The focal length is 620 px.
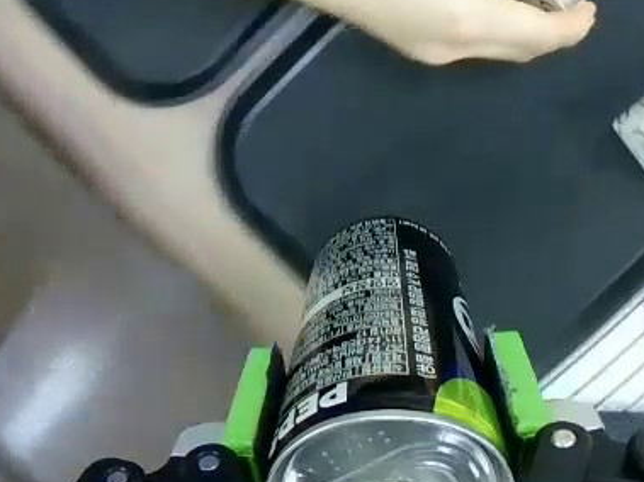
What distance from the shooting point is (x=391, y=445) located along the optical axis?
0.356ft

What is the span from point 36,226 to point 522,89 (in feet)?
1.077

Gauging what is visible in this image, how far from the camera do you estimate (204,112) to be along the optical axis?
14.30 inches

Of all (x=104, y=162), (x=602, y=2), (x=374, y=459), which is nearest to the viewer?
(x=374, y=459)

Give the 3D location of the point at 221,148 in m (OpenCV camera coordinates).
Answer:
(-0.060, -0.055, 0.364)

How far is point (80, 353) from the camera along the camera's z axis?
1.380 feet

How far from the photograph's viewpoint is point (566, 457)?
97mm

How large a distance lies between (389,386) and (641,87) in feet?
1.013

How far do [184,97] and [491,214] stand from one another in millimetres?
199

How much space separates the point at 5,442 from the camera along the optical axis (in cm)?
45.7

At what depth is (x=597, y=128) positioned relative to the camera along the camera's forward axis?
1.131ft

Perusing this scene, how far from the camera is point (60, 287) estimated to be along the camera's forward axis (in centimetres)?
40.6

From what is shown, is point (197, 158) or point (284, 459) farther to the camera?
point (197, 158)

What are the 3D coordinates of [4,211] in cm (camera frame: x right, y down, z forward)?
(-22.2, -1.7, 39.2)

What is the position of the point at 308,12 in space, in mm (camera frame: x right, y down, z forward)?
(-9, -131, 338)

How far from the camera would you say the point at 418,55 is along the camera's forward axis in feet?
0.858

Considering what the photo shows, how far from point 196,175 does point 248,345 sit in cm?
11.8

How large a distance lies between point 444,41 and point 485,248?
16.1 centimetres

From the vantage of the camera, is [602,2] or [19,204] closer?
[602,2]

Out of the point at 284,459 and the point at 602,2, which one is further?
the point at 602,2

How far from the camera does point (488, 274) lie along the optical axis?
37.9 cm

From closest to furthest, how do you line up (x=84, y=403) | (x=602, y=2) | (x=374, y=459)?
1. (x=374, y=459)
2. (x=602, y=2)
3. (x=84, y=403)

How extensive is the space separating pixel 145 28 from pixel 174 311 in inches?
7.23
